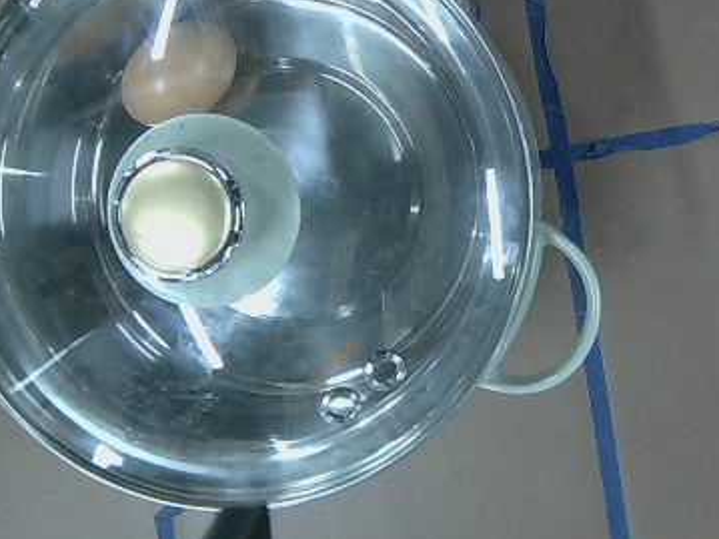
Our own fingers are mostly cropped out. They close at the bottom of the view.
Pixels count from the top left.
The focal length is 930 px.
Which way to the egg at <179, 77> from the tool tip, left or right?
A) right B) left
B

left/right + up/down from the gripper's centerline to the lid at <237, 151>
A) 96 millimetres right, then 54 millimetres down B) 96 millimetres right, then 54 millimetres up C) 96 millimetres left, then 54 millimetres down D) 96 millimetres left, then 54 millimetres up
D

Along the tool's up/down axis, how far is the egg at <179, 77> from the gripper's pointing line?
A) 82 millimetres up B) 82 millimetres down
A

I need the approach-axis distance from the fingertips to the egg at <179, 77>.
A) 269 millimetres B) 168 millimetres C) 105 millimetres D) 429 millimetres
A

